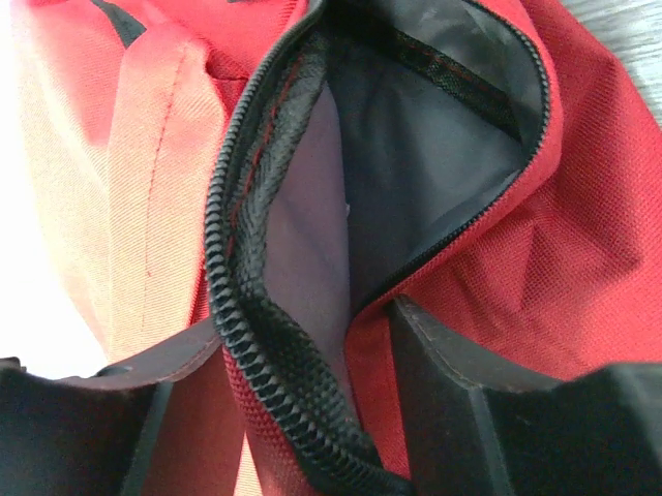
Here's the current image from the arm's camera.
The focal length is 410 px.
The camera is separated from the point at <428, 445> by 9.3 cm.
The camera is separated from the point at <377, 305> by 14.1 cm.
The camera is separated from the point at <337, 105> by 15.4 cm.
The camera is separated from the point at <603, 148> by 12.4 cm.
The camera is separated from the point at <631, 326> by 12.6 cm.
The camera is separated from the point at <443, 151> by 14.4 cm.
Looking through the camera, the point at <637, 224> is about 12.2 cm away.
